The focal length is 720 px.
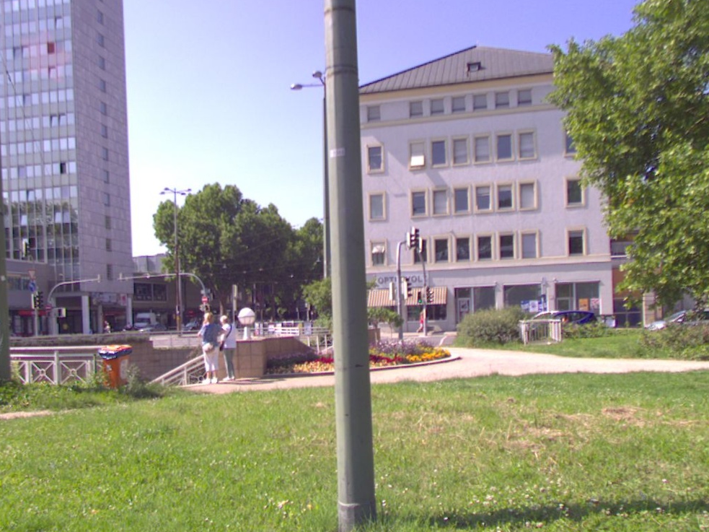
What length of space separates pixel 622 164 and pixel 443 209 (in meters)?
29.9

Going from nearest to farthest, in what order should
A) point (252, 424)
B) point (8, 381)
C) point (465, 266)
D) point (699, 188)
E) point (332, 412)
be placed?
point (252, 424), point (332, 412), point (8, 381), point (699, 188), point (465, 266)

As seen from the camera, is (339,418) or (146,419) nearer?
(339,418)

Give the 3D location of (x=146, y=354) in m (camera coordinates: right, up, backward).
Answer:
(-10.74, -4.41, -36.18)

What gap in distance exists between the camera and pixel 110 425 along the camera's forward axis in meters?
7.69

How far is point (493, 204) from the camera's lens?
55.6 m

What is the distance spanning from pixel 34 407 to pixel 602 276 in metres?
48.2

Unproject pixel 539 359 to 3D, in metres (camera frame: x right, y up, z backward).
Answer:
(5.45, -2.71, -21.58)

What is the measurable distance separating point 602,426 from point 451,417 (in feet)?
4.19

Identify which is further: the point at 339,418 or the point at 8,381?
the point at 8,381

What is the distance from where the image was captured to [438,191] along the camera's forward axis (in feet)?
185

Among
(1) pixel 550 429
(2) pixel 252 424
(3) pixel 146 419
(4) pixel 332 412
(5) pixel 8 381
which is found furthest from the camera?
(5) pixel 8 381

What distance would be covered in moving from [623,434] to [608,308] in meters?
50.6

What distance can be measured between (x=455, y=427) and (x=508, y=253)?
50.5 meters

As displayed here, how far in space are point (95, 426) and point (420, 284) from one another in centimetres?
4904

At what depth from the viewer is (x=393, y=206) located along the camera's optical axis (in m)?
57.1

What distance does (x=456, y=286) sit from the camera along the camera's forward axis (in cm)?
5572

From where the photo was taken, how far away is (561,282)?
54.2 meters

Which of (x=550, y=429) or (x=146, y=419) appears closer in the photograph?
(x=550, y=429)

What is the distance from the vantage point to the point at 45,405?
462 inches

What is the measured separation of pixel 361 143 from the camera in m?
4.12

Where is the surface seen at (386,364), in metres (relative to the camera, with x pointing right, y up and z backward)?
(0.85, -2.58, -19.16)

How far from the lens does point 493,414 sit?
6.80 m
